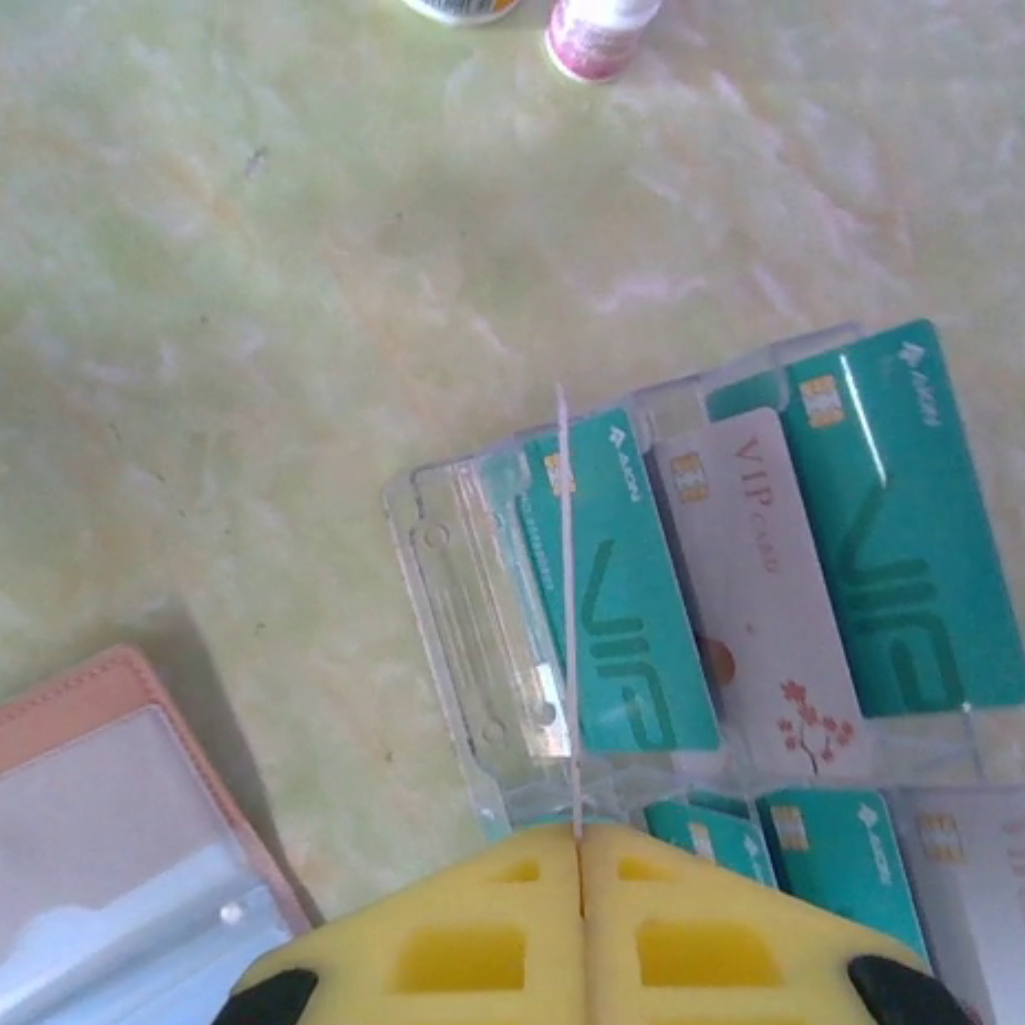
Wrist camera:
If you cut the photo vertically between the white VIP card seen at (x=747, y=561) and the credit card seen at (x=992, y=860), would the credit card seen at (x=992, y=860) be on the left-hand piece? no
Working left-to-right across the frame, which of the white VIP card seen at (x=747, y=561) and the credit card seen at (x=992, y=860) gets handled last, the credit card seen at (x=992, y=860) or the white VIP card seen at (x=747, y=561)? the credit card
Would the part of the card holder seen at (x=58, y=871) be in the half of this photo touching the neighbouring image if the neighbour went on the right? no
